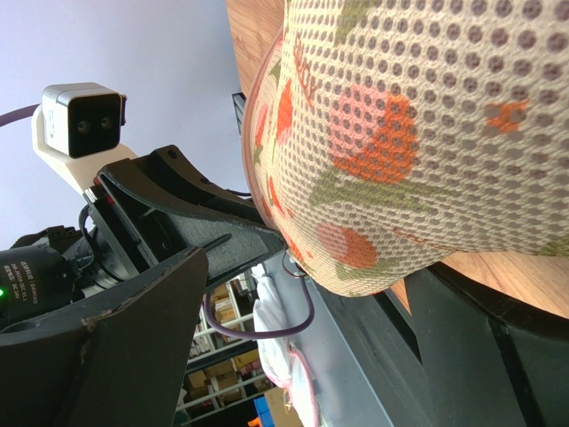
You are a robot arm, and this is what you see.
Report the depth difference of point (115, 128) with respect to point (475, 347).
The difference in camera distance, point (115, 128) minus point (475, 347), is 19.3 cm.

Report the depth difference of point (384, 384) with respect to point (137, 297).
The difference in camera distance, point (384, 384) minus point (137, 297), is 23.2 cm.

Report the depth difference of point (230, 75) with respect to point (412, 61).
The difference in camera distance, point (230, 75) minus point (412, 61), is 60.5 cm.

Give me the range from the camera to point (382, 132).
Along the camera's viewing axis, point (382, 132) is 7.2 cm out.

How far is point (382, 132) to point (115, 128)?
The distance from point (382, 132) to point (115, 128) is 25.0 cm.

